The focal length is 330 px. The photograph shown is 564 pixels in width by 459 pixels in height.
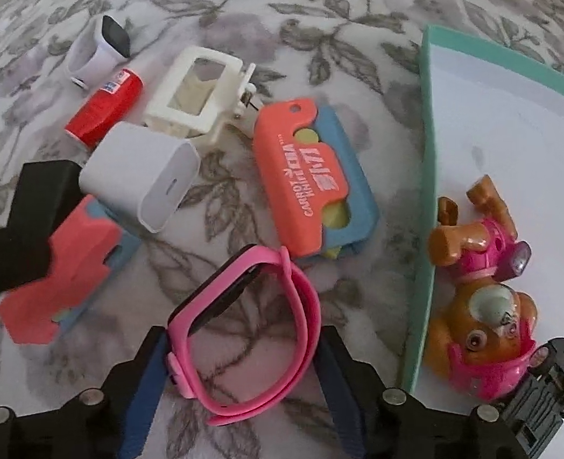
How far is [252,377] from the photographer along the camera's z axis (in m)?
0.122

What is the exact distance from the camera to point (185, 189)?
0.151 m

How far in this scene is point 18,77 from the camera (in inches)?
8.23

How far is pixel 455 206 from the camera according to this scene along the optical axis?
0.122 meters

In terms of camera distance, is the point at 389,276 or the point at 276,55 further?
the point at 276,55

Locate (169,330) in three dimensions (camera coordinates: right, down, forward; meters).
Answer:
(-0.038, 0.035, 0.105)

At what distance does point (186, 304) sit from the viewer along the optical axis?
0.354 ft

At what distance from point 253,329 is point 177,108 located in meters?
0.106

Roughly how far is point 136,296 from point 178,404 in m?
0.052

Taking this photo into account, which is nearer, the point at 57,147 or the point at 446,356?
the point at 446,356

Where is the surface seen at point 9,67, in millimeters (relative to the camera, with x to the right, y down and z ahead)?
(-247, -160, 204)

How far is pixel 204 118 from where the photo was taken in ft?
0.461

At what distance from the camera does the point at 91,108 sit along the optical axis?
158 mm

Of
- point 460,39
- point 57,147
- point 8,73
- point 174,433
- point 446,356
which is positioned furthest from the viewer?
point 8,73

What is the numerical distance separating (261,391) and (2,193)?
21.0cm

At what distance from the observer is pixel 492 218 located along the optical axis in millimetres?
109

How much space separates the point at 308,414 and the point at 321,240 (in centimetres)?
6.8

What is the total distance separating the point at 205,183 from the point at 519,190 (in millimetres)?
161

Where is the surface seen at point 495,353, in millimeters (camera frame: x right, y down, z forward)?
(70, 38, 85)

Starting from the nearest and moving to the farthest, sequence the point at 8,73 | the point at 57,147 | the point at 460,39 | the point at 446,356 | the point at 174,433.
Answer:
the point at 446,356 → the point at 174,433 → the point at 460,39 → the point at 57,147 → the point at 8,73

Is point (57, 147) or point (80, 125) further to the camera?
point (57, 147)

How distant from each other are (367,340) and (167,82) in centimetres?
14.7

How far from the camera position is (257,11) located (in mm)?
203
